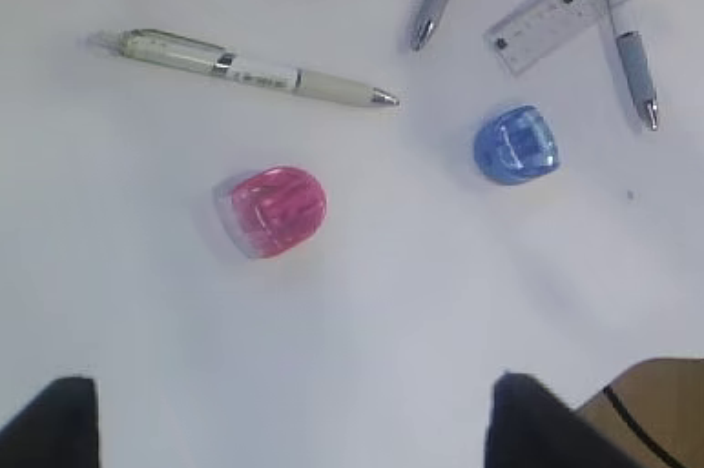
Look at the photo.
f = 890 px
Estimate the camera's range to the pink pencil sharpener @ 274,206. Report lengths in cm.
40.2 centimetres

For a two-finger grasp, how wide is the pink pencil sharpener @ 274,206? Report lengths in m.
0.047 metres

